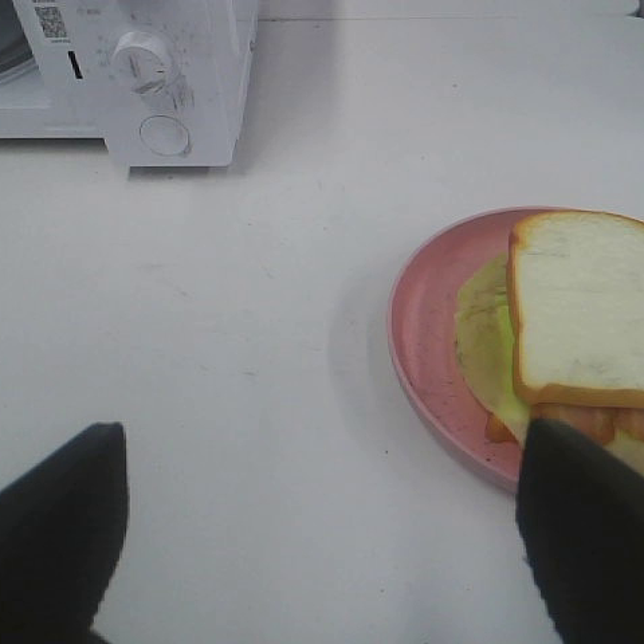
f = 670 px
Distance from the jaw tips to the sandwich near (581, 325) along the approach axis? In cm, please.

23.7 cm

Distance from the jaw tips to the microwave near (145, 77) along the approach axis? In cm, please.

36.1 cm

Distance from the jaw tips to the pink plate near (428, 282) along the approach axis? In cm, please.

32.0 cm

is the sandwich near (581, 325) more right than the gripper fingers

Yes

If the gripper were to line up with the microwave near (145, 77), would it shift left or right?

Left

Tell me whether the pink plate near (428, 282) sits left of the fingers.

No

